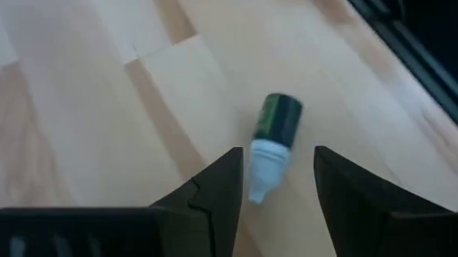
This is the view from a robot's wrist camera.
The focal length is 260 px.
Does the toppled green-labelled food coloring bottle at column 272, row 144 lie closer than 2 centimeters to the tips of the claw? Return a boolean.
true

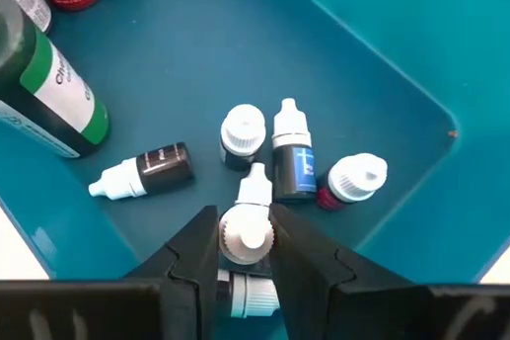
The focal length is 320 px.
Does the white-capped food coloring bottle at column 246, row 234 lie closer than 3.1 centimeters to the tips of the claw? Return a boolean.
true

